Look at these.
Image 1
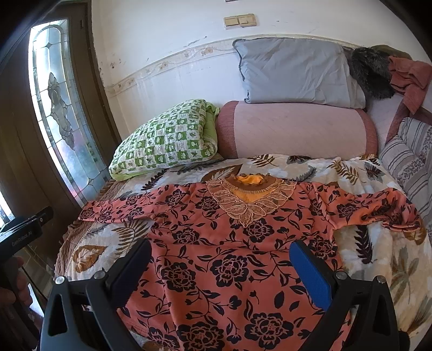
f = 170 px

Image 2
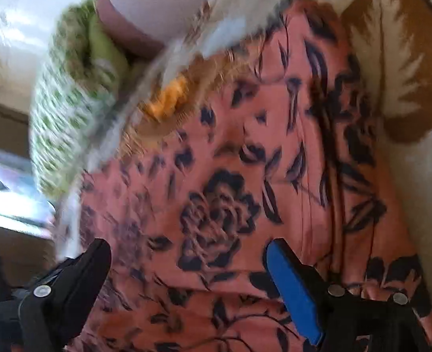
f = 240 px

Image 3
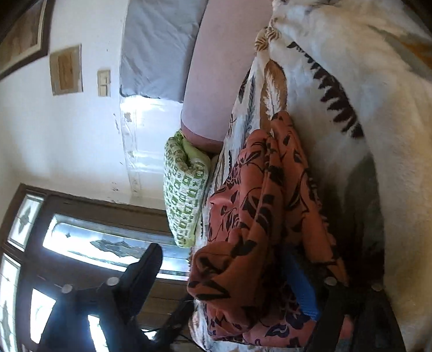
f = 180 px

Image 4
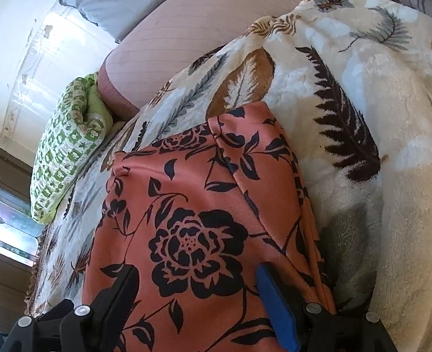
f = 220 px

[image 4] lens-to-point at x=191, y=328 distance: 10 cm
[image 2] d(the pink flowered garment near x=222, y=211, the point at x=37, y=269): 115 cm
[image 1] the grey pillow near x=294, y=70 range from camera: 56 cm
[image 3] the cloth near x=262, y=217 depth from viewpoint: 12 cm
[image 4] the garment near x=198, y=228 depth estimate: 14 cm
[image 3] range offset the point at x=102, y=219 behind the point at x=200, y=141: 55 cm
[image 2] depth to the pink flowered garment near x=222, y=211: 17 cm
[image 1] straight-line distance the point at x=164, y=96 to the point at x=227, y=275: 108 cm
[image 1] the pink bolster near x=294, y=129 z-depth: 61 cm
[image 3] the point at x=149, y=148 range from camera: 113 cm
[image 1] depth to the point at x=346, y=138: 54 cm
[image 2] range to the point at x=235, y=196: 17 cm
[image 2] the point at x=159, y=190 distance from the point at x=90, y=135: 36 cm
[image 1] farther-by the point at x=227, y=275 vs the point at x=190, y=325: 8 cm
